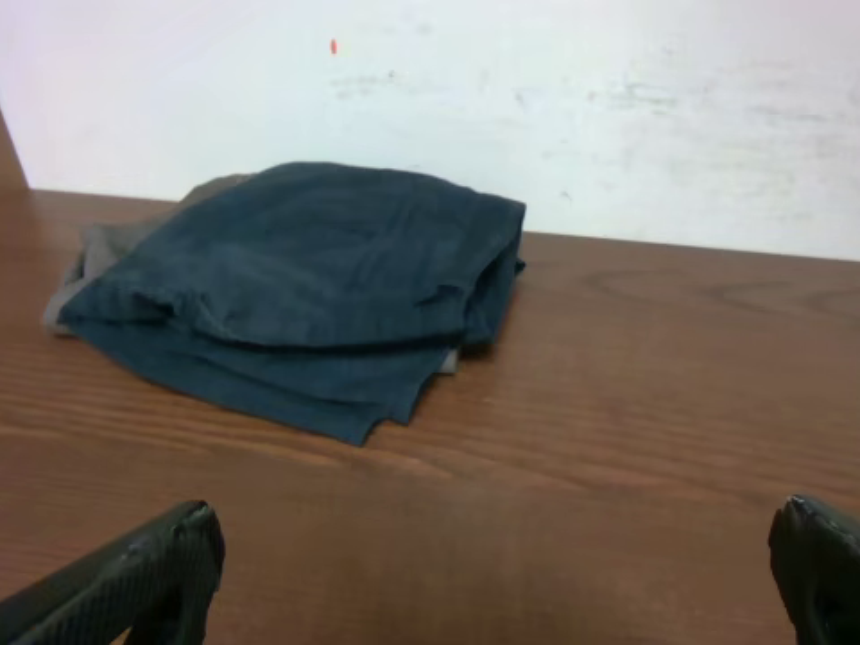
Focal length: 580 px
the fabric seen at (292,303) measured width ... 25.4 cm.
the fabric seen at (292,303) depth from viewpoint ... 38.3 cm.
